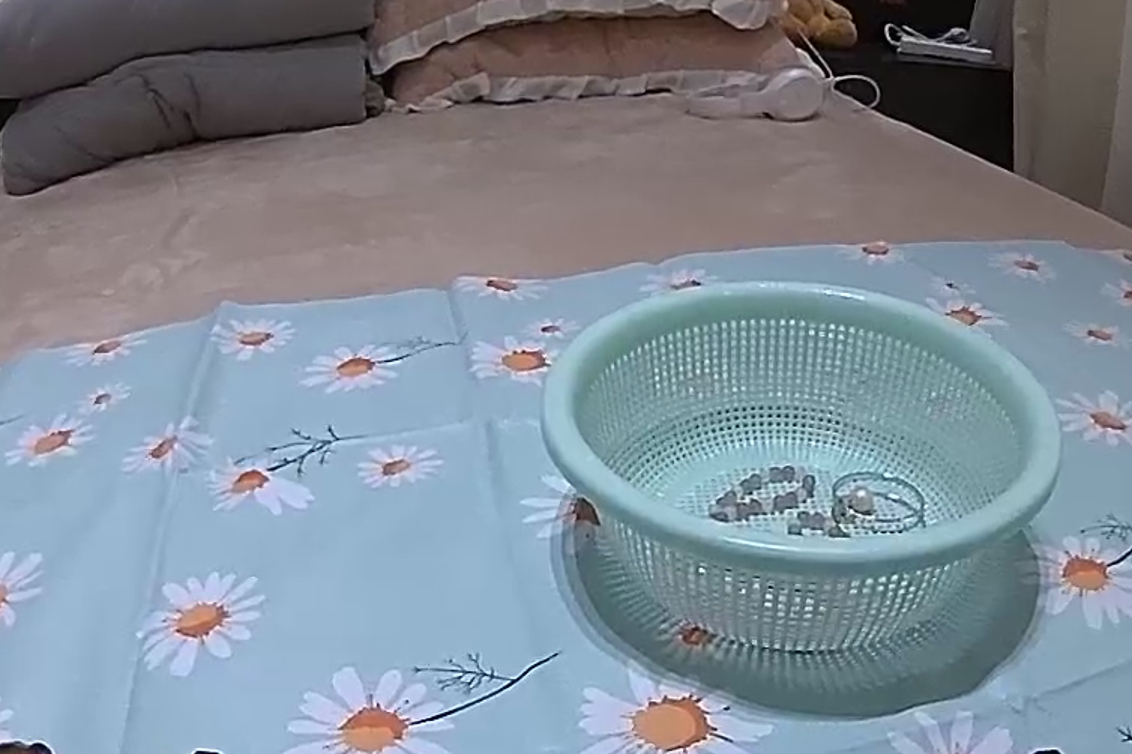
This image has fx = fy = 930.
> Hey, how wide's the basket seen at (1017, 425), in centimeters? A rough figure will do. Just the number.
18
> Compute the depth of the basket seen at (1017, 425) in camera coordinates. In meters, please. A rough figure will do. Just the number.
0.36
